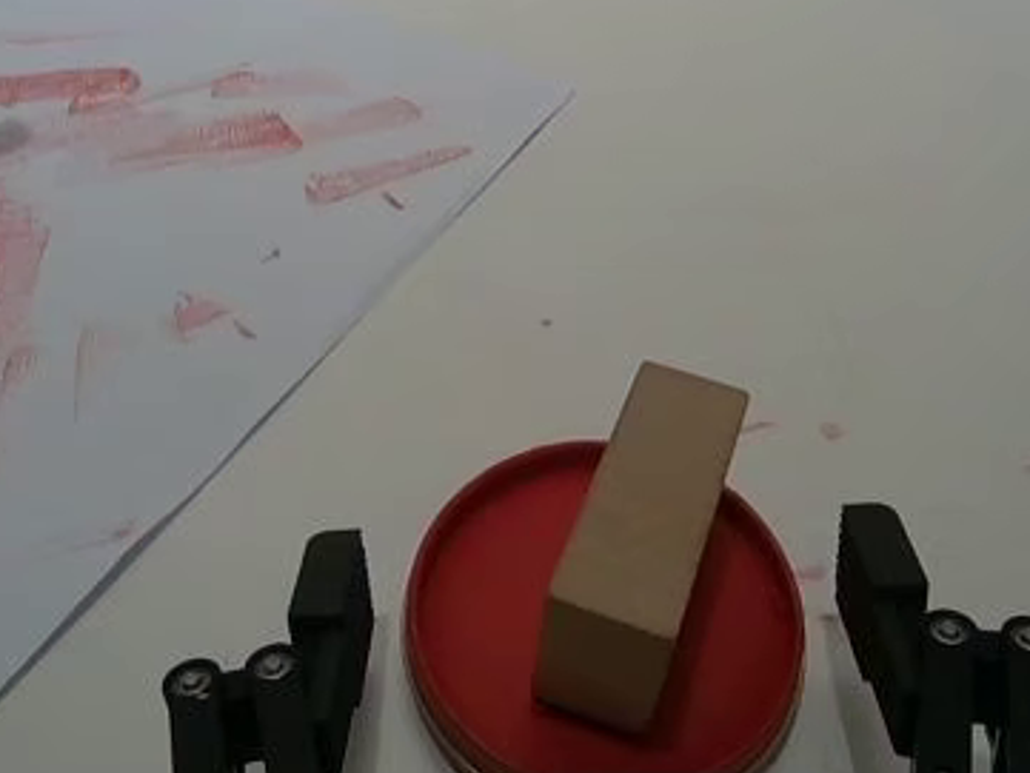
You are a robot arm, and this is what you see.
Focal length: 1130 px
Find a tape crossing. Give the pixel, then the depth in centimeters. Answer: No tape crossing in view, so I can't say.
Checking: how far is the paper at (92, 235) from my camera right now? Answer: Its depth is about 24.1 cm.
